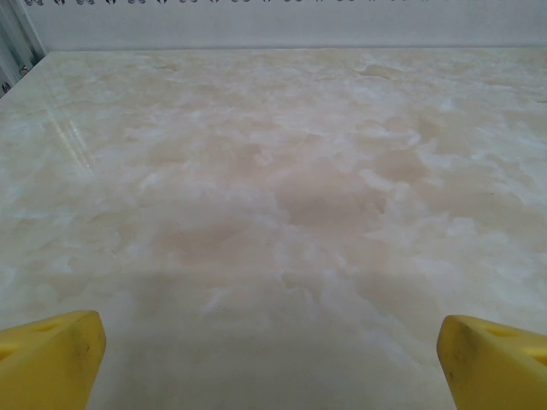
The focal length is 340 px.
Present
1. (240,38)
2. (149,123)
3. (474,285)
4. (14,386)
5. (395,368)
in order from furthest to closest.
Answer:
(240,38) → (149,123) → (474,285) → (395,368) → (14,386)

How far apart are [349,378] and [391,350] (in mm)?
25

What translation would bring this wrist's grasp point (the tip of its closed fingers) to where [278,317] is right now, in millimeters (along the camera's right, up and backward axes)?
(4, -20, -73)

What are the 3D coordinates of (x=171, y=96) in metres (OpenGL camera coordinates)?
(-0.090, 0.104, -0.313)

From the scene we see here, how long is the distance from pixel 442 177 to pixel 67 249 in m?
0.247

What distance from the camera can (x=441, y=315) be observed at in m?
0.166

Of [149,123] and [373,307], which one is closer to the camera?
[373,307]

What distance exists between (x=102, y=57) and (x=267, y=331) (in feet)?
1.196

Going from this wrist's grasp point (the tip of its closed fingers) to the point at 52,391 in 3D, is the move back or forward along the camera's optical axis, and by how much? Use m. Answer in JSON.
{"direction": "back", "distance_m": 0.019}

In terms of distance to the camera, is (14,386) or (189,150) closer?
(14,386)

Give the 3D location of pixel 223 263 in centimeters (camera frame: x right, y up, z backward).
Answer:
(-2.5, -3.1, -18.9)

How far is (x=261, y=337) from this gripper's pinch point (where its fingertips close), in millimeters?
72

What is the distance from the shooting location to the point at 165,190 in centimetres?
23.0

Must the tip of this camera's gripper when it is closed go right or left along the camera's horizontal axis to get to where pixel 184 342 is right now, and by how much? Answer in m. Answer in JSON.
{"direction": "left", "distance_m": 0.041}

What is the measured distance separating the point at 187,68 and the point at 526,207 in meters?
0.320

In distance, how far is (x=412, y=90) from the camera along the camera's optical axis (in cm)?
31.2

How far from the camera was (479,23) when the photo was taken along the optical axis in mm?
386

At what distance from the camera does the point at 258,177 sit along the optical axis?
0.775 ft

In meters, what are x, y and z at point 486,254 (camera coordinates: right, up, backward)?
(0.124, -0.026, -0.189)

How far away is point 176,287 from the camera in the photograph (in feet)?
0.590

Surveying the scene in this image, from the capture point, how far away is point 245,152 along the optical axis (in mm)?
255

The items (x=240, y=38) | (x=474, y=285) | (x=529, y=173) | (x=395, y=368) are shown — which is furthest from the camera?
(x=240, y=38)

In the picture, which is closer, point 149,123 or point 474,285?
point 474,285

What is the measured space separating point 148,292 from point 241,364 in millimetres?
63

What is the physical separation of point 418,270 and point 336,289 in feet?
0.156

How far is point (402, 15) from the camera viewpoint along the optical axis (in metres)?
0.383

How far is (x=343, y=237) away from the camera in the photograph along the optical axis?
200 millimetres
